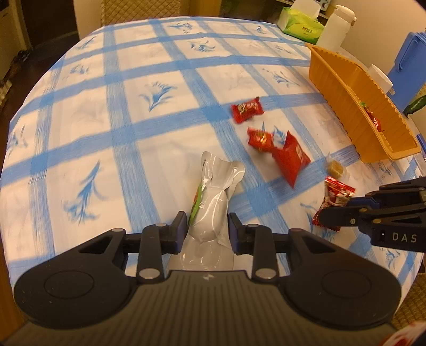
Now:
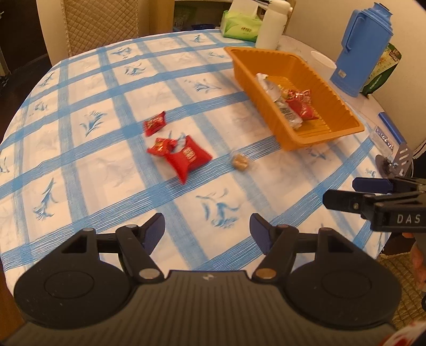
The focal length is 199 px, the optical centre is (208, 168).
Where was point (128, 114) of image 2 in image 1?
[207, 93]
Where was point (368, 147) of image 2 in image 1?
[414, 167]
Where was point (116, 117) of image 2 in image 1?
[191, 94]
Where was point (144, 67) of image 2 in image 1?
[213, 46]
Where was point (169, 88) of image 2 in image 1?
[249, 73]
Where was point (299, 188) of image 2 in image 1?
hidden
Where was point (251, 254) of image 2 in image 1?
hidden
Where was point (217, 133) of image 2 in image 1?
[309, 133]
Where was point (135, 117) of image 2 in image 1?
[216, 98]
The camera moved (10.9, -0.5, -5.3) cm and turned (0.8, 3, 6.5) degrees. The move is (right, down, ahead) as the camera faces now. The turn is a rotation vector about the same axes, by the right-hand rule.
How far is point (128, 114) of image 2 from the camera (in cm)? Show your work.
In image 1: (207, 93)
Lens distortion: too large to triangulate
Estimated depth ≈ 31.2 cm
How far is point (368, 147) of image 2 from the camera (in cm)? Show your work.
In image 1: (414, 167)
Lens distortion: too large to triangulate
Estimated depth ≈ 37.5 cm
